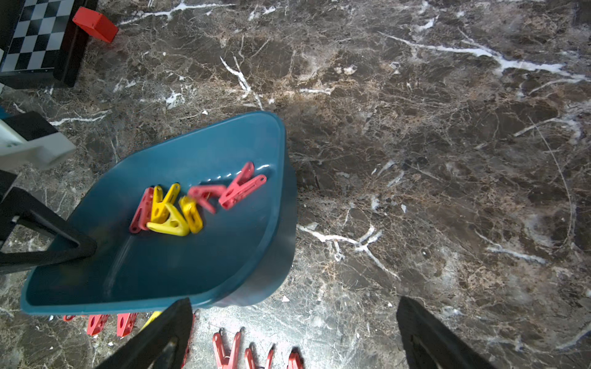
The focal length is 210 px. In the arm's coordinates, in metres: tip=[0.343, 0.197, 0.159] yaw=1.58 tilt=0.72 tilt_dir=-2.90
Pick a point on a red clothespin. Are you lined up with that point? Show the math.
Red clothespin: at (243, 186)
Where the gripper would land if lowered straight down: (318, 269)
Error right in the picture: about -0.077 m
Error up in the picture: about 0.083 m
Picture right, in the arm's axes = (cos(yaw), sin(yaw)) = (cos(1.58), sin(1.58)) = (-0.009, 1.000)
Picture up, in the arm's axes = (-sin(yaw), cos(yaw)) = (-1.000, -0.009)
Move = error right * picture right + error up * picture up = -0.077 * (-0.009, 1.000) + 0.083 * (-1.000, -0.009) = (-0.082, -0.078) m
Goal = tip + move = (0.343, 0.197) + (-0.082, -0.078) = (0.261, 0.119) m
Length of the move = sqrt((-0.082)^2 + (-0.078)^2) = 0.113 m
Lined up (within 0.02 m)? 0.113 >= 0.02, so no
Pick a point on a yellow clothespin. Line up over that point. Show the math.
Yellow clothespin: at (187, 204)
Where the gripper would land if lowered straight down: (318, 269)
Error right in the picture: about -0.148 m
Error up in the picture: about 0.066 m
Picture right, in the arm's axes = (cos(yaw), sin(yaw)) = (cos(1.58), sin(1.58)) = (-0.009, 1.000)
Picture up, in the arm's axes = (-sin(yaw), cos(yaw)) = (-1.000, -0.009)
Move = error right * picture right + error up * picture up = -0.148 * (-0.009, 1.000) + 0.066 * (-1.000, -0.009) = (-0.065, -0.149) m
Goal = tip + move = (0.343, 0.197) + (-0.065, -0.149) = (0.278, 0.048) m
Length of the move = sqrt((-0.065)^2 + (-0.149)^2) = 0.163 m
Lined up already (within 0.02 m)? 0.163 >= 0.02, so no
